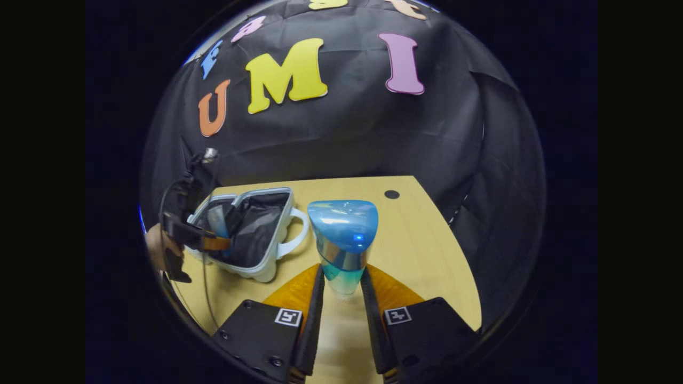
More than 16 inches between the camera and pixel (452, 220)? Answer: yes
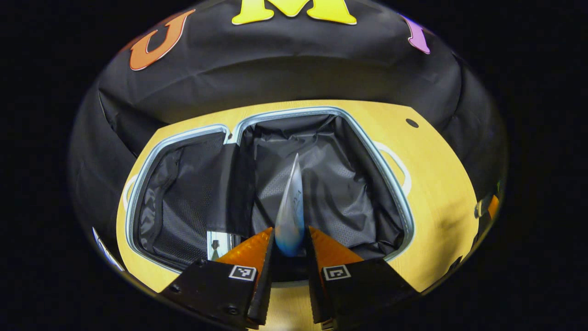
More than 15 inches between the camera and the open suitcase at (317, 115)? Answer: no
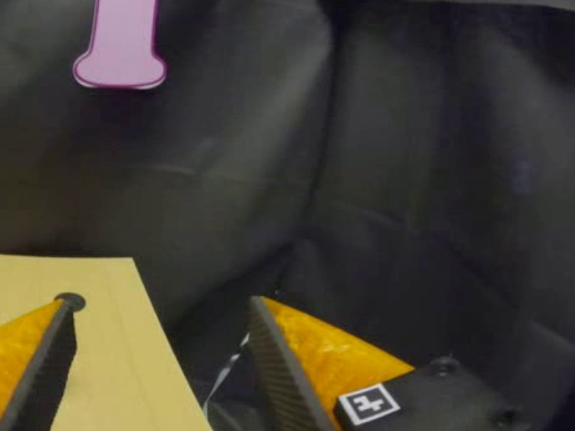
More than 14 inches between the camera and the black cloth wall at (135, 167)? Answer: yes
